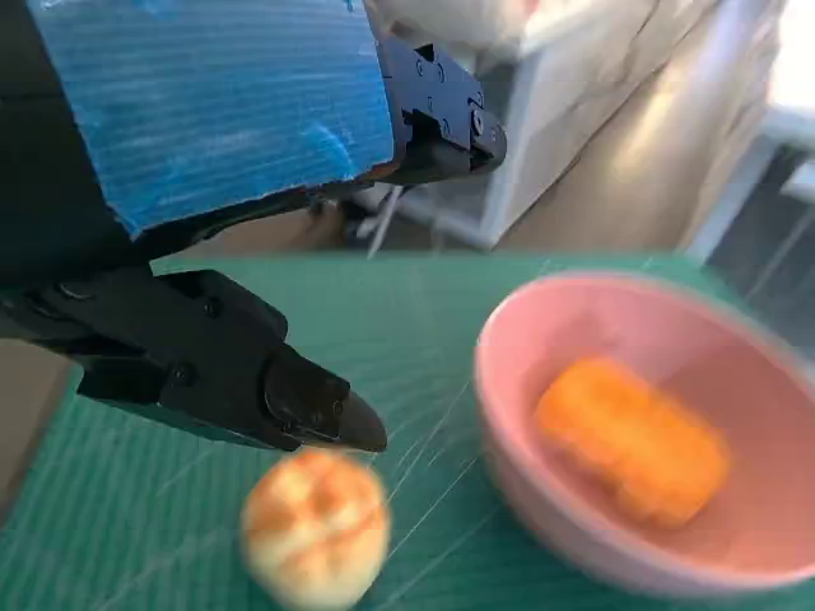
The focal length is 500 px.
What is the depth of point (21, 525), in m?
0.268
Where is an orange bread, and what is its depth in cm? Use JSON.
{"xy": [660, 457], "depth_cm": 27.6}
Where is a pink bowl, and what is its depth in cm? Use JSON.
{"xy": [751, 541], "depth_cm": 24.8}
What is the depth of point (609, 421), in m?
0.289
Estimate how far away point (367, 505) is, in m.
0.247
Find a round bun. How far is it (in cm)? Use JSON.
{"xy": [315, 521], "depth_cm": 23.2}
